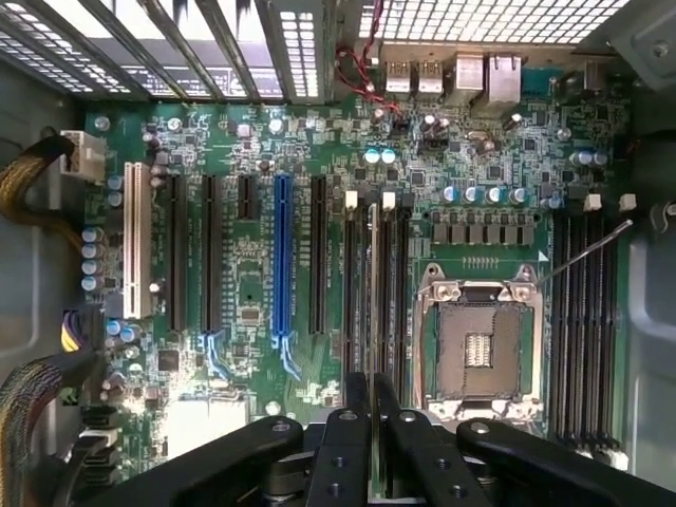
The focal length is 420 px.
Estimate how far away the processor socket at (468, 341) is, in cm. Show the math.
Physical span: about 7.7 cm
Edges: (413, 341), (542, 342)
Span in the image = sqrt((542 - 413)^2 + (342 - 341)^2) = 129 px
Depth = focal length * physical span / span in the image = 420 * 7.7 / 129 = 25.1 cm
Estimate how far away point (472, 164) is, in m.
0.245
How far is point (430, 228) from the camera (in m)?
0.244
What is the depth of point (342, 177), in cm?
24.3
